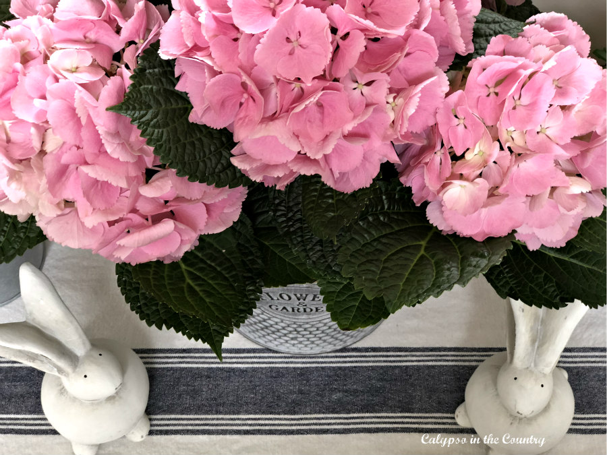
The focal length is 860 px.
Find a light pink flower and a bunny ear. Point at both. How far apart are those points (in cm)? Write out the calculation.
Light pink flower: pixel (297, 44), depth ~ 47.1 cm
Bunny ear: pixel (50, 310), depth ~ 69.3 cm
Gap across the image ~ 26.1 cm
Depth gap = 69.3 - 47.1 = 22.2 cm
Straight-line distance = sqrt(gap across the image**2 + depth gap**2) = sqrt(26.1**2 + 22.2**2) = 34.3 cm
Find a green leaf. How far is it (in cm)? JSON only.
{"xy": [409, 252], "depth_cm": 54.4}
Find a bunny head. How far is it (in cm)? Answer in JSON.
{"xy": [533, 354], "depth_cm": 72.6}
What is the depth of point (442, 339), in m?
0.851
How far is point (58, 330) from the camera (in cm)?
70.8
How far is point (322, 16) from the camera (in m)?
0.469
